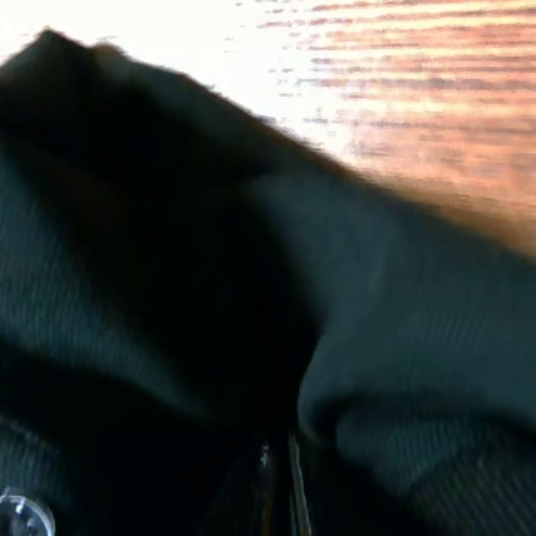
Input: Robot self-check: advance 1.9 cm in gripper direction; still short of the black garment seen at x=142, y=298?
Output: No
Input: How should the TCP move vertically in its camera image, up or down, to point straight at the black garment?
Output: up
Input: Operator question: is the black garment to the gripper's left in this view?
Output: Yes
